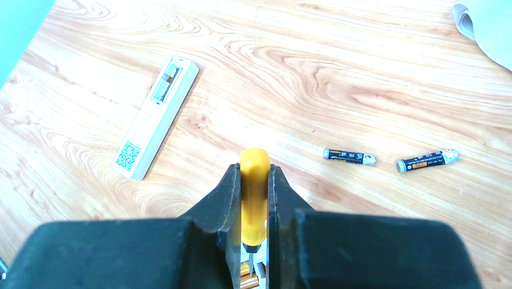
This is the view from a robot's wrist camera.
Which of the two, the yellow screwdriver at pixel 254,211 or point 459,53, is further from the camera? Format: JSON {"result": "point 459,53"}
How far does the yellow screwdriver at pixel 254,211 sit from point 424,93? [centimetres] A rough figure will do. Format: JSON {"result_cm": 19}
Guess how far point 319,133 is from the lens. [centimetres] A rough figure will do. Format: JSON {"result_cm": 24}
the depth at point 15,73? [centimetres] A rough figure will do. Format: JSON {"result_cm": 45}
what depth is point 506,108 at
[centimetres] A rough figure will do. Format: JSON {"result_cm": 20}
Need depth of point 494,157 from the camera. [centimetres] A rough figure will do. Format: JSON {"result_cm": 19}
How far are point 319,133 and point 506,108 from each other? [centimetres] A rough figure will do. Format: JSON {"result_cm": 14}
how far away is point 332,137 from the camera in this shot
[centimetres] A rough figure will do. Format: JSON {"result_cm": 24}
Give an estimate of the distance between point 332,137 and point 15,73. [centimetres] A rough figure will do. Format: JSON {"result_cm": 55}
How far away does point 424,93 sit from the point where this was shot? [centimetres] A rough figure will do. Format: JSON {"result_cm": 22}
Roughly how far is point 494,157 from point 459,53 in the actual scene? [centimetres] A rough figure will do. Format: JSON {"result_cm": 9}
